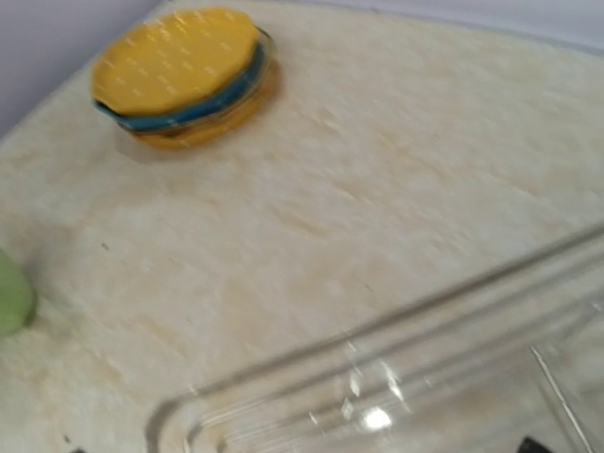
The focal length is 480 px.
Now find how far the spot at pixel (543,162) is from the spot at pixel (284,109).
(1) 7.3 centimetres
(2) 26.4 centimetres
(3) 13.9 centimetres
2
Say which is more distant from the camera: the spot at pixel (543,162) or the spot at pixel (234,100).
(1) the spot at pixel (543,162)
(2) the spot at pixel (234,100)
2
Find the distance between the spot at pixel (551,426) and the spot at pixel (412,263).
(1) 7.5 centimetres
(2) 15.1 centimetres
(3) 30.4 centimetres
2
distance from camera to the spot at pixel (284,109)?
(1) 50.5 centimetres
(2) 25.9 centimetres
1
